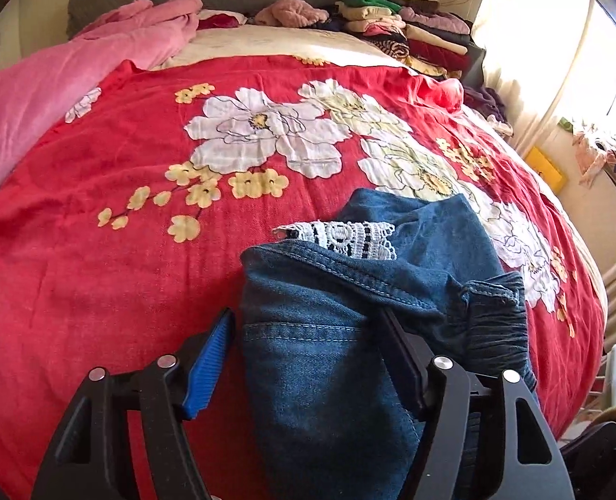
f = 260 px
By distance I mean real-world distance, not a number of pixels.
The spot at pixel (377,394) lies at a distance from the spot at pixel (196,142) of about 0.231 m.
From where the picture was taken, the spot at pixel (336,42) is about 0.837 m away.
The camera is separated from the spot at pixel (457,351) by 0.106 m.
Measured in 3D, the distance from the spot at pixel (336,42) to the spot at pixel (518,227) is 1.078 m.
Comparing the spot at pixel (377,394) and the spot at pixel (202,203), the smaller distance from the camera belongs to the spot at pixel (377,394).
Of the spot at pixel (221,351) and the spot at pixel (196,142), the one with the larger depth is the spot at pixel (196,142).
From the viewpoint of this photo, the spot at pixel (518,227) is 0.218 m away.
